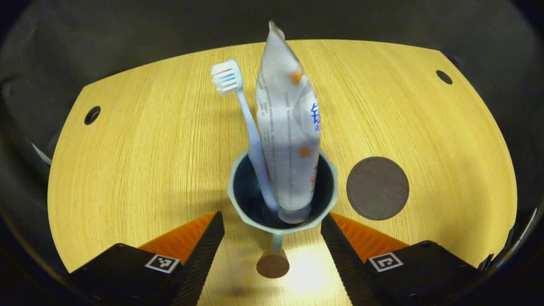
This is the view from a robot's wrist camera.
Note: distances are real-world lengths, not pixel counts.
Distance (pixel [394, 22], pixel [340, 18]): 15.0 centimeters.
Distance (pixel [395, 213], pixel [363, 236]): 15.1 centimeters.
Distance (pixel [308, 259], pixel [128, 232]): 25.1 centimeters.
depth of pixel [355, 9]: 25.6 centimeters.
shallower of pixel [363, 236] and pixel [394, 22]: Pixel [363, 236].
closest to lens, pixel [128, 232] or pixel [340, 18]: Pixel [128, 232].
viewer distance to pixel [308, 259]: 19.3 centimeters.
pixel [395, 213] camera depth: 20.9 centimeters.
